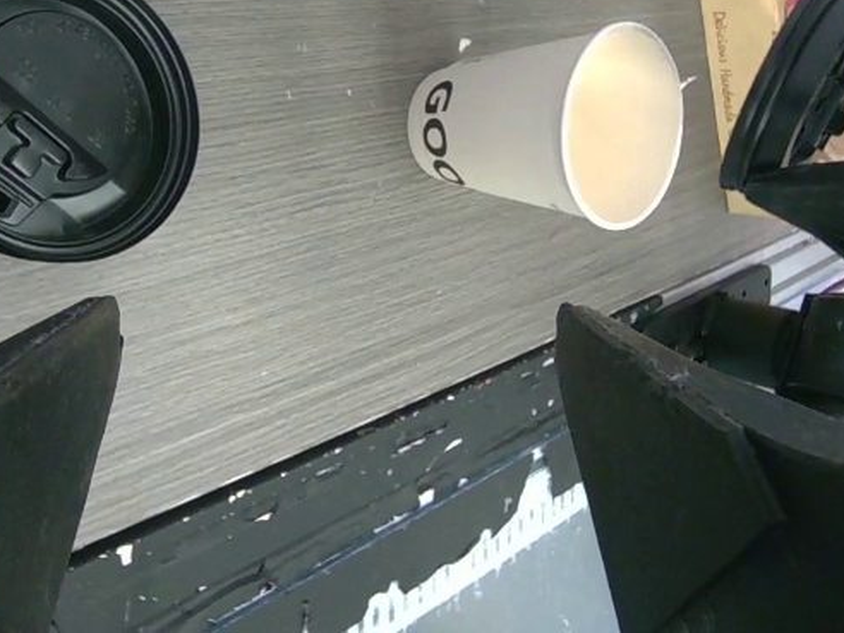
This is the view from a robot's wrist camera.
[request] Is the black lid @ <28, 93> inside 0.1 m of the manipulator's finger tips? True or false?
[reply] false
